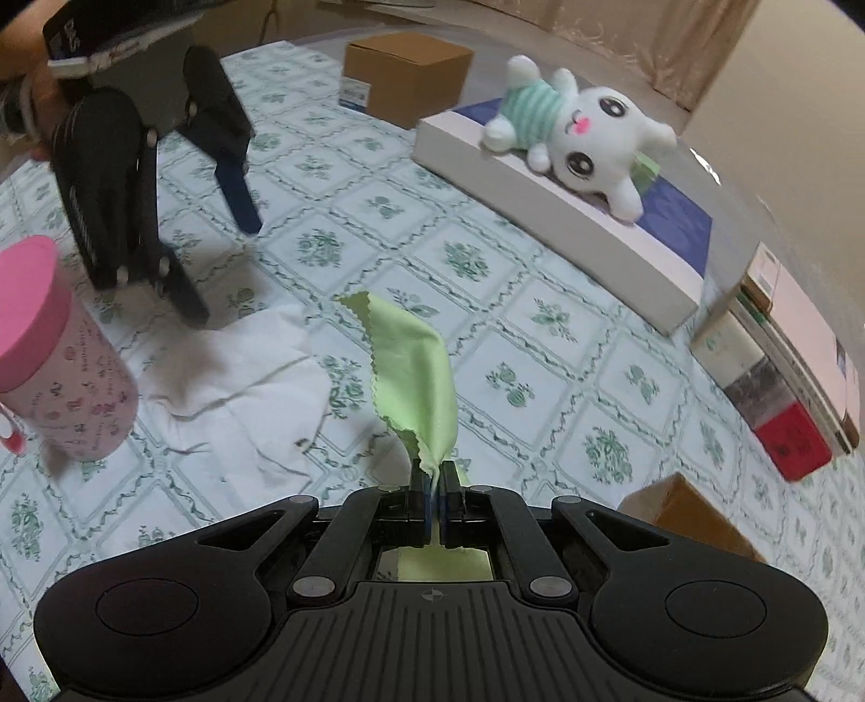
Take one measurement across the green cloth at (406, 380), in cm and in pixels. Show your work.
True span ~ 3.2 cm
Edges: (373, 392), (450, 366)
Span in pixels = sqrt((450 - 373)**2 + (392 - 366)**2) = 81 px
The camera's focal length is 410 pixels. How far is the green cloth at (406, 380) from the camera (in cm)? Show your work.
Depth = focal length * true span / span in pixels = 410 * 3.2 / 81 = 16.2 cm
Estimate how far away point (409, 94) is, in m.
0.426
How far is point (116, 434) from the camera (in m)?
0.211
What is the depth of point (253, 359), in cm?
24.9
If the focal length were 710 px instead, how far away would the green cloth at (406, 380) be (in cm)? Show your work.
Depth = focal length * true span / span in pixels = 710 * 3.2 / 81 = 28.0 cm
